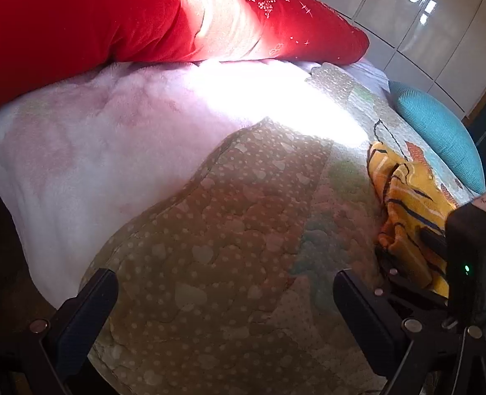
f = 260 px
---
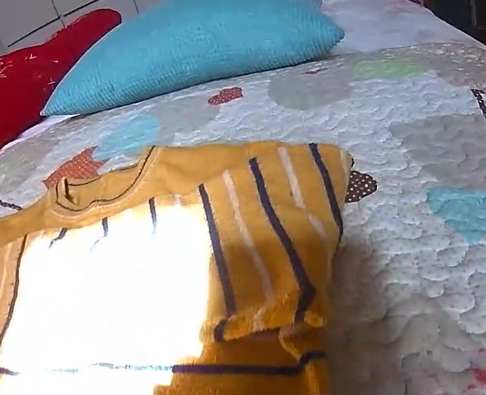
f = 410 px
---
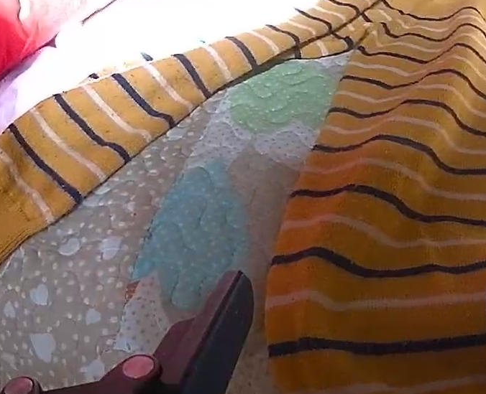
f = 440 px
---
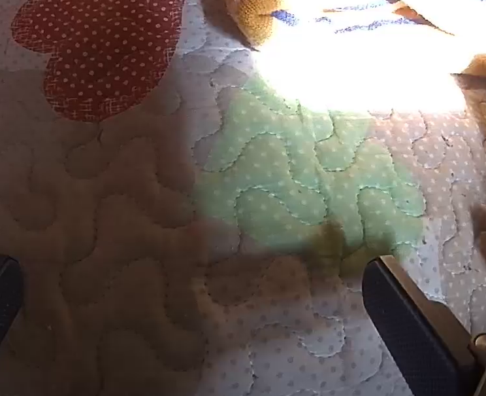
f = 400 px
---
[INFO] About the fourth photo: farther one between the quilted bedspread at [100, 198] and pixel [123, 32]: pixel [123, 32]
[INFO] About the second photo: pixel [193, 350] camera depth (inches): 7.2
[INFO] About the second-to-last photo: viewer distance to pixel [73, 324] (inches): 8.2
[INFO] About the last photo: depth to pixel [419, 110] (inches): 6.7
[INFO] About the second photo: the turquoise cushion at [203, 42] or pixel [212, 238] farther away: turquoise cushion at [203, 42]
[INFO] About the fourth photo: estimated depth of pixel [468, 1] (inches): 6.3
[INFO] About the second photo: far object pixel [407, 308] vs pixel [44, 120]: pixel [44, 120]
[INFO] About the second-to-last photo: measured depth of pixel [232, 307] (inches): 4.2
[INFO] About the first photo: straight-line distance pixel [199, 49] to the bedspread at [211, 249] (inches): 10.5
